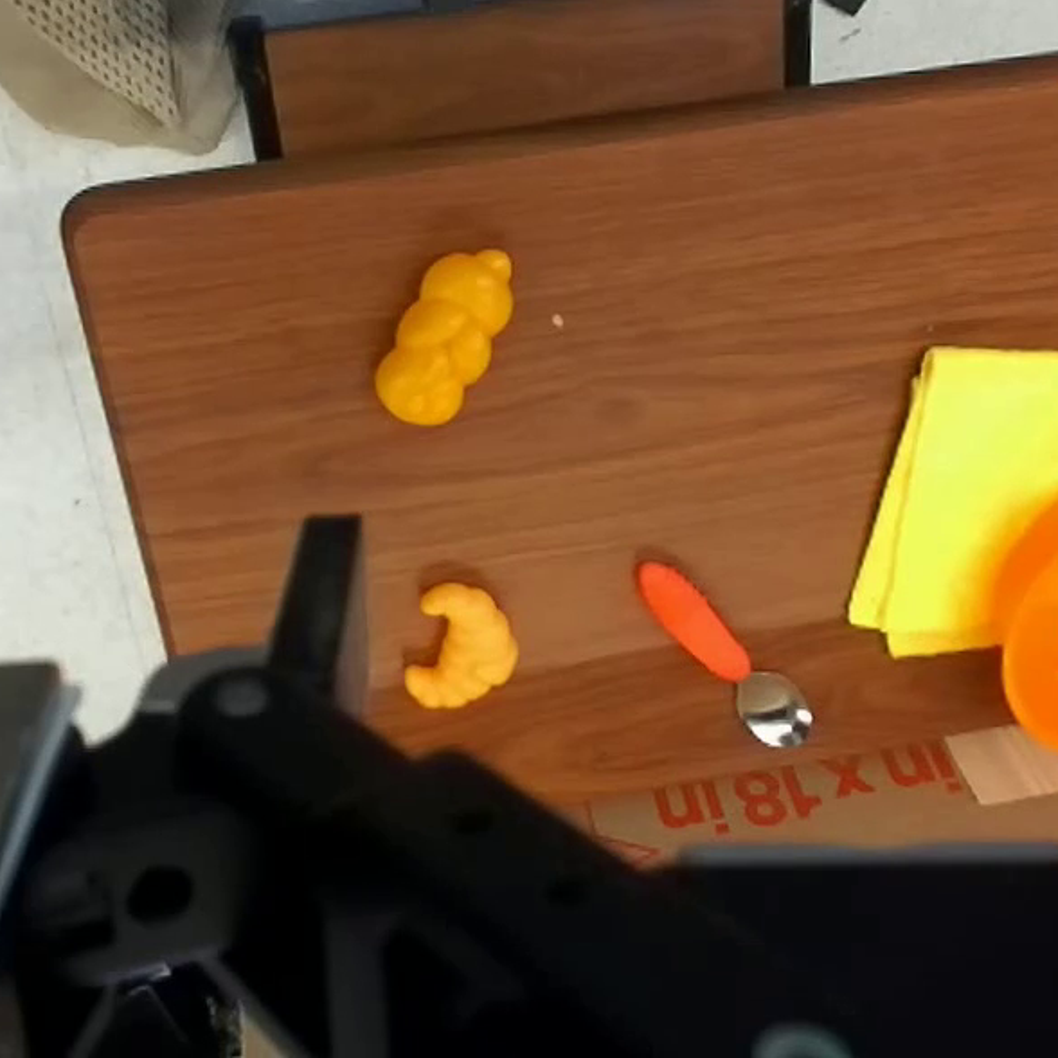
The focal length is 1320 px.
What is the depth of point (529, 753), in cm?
67.9
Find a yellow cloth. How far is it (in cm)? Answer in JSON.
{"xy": [1017, 483], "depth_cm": 64.1}
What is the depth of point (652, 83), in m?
1.193
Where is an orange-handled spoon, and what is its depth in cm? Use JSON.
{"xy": [711, 641], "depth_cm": 65.1}
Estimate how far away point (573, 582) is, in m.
0.638
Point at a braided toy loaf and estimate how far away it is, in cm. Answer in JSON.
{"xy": [445, 337], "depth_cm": 54.2}
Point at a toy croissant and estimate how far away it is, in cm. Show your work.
Position in the image: (484, 648)
Edges: (451, 709), (478, 587)
Size in the image = sqrt((478 - 451)^2 + (709 - 587)^2) = 125 px
True size: about 6.3 cm
Depth = focal length * true size / size in the image = 1320 * 6.3 / 125 = 66.5 cm
